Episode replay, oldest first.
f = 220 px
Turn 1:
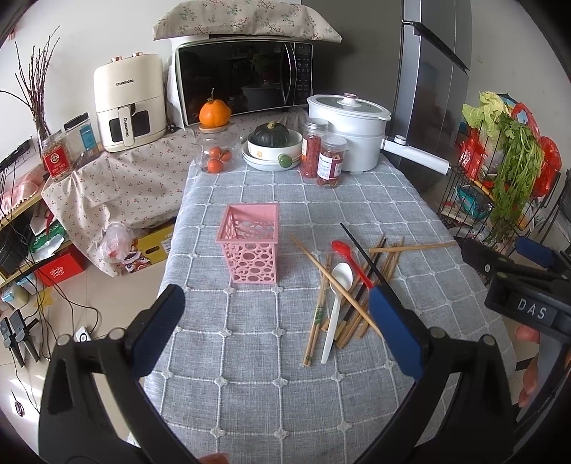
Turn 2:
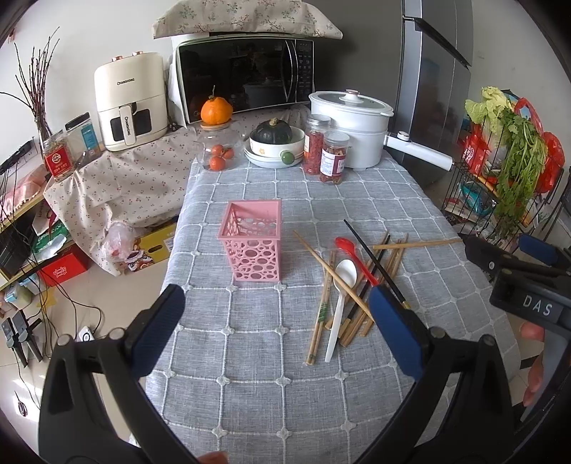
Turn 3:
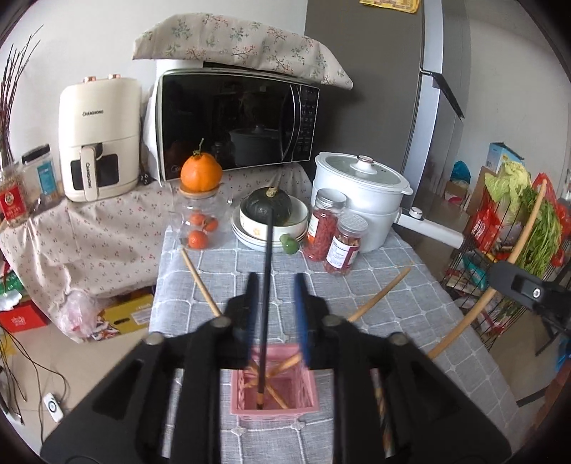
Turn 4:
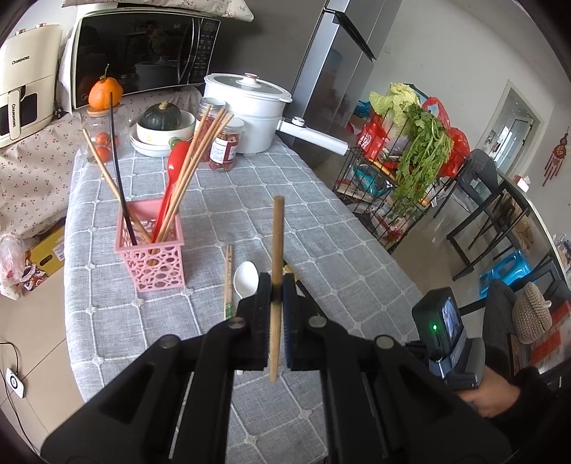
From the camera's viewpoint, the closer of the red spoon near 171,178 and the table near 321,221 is the red spoon.
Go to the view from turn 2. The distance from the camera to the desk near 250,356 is 23.5 cm.
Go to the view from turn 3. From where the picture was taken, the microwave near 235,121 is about 47.4 cm away.
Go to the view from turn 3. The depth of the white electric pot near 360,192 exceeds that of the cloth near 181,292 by 6.2 cm.
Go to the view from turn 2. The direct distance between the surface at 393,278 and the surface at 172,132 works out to 70.7 cm.
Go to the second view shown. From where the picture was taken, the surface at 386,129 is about 49.0 cm away.
